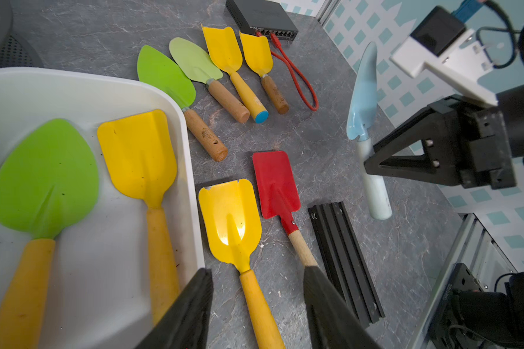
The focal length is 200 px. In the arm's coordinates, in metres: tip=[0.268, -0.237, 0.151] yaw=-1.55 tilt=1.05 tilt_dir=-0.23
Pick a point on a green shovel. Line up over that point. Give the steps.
Green shovel: at (46, 181)
Where the gripper would land: (203, 286)
Gap right in the image ~ -0.155 m
Gap up in the image ~ 0.076 m
Image right, in the arm's axes = (cos(yaw), sin(yaw)) = (cos(-1.55), sin(-1.55)) = (0.021, -1.000)
Image up, in the arm's axes = (-sin(yaw), cos(yaw)) = (1.000, 0.021)
Move = gap right * image right + gap up * image up = -0.155 * (0.021, -1.000) + 0.076 * (1.000, 0.021) = (0.073, 0.157) m
Target = tip + move = (0.268, -0.237) + (0.073, 0.157) = (0.341, -0.080) m
Distance to move = sqrt(0.073**2 + 0.157**2) = 0.173 m
Lined up already (within 0.02 m)? 0.173 >= 0.02, so no
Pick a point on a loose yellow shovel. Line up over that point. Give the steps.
Loose yellow shovel: at (230, 217)
Where the gripper would land: (203, 286)
Gap right in the image ~ 0.020 m
Gap up in the image ~ 0.067 m
Image right, in the arm's axes = (cos(yaw), sin(yaw)) = (cos(-1.55), sin(-1.55)) = (0.021, -1.000)
Image up, in the arm's axes = (-sin(yaw), cos(yaw)) = (1.000, 0.021)
Move = gap right * image right + gap up * image up = 0.020 * (0.021, -1.000) + 0.067 * (1.000, 0.021) = (0.067, -0.019) m
Target = tip + move = (0.268, -0.237) + (0.067, -0.019) = (0.335, -0.256) m
Distance to move = sqrt(0.067**2 + (-0.019)**2) = 0.070 m
Lined up already (within 0.02 m)? 0.070 >= 0.02, so no
